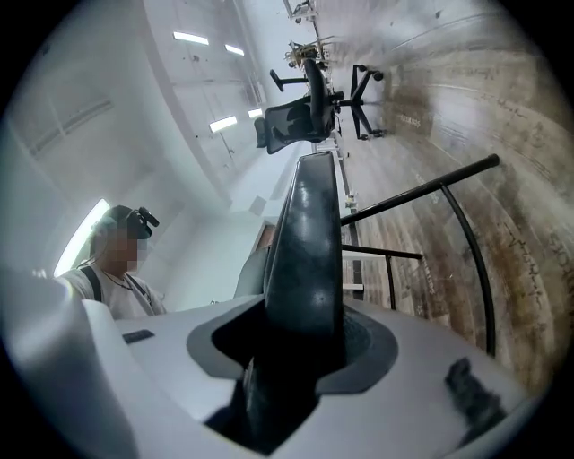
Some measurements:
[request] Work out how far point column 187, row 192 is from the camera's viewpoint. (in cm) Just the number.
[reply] 217.5
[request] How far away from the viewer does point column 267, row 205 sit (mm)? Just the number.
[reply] 2367
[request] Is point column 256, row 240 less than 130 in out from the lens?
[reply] Yes.
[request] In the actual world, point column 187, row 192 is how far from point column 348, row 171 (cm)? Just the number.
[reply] 321.5
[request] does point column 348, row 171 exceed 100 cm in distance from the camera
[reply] Yes.
